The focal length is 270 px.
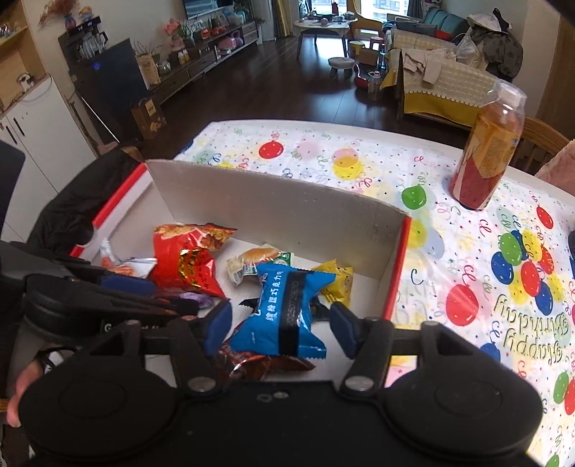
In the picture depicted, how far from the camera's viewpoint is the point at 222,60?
2.616m

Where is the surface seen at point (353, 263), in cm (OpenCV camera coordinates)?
(7.3, 2.0, 26.6)

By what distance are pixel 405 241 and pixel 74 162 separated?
1984mm

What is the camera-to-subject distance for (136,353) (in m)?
0.066

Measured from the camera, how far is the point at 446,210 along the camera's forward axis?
31.4cm

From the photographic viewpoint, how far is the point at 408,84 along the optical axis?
1360 millimetres

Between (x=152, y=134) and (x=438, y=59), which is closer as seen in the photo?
(x=438, y=59)

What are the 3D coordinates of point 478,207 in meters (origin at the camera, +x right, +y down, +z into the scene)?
(0.277, -0.053, 0.300)

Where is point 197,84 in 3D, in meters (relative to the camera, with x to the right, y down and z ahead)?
(-0.938, -1.790, 2.502)

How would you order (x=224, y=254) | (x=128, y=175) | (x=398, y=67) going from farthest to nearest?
(x=398, y=67), (x=128, y=175), (x=224, y=254)

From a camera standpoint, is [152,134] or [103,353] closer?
[103,353]

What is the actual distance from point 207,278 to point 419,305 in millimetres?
221

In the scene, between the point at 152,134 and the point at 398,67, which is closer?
the point at 398,67

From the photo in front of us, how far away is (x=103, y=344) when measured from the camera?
0.222 feet

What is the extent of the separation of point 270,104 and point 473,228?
2.081 meters

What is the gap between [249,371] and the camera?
7.21 inches

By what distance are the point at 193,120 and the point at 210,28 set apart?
5.656 ft

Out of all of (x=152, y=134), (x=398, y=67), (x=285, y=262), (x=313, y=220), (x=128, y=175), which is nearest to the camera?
(x=313, y=220)

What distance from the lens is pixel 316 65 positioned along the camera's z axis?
252.0cm

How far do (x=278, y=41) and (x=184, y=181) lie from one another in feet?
14.549

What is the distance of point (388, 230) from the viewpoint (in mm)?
209

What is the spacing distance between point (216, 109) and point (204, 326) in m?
2.364

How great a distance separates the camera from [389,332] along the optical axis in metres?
0.082
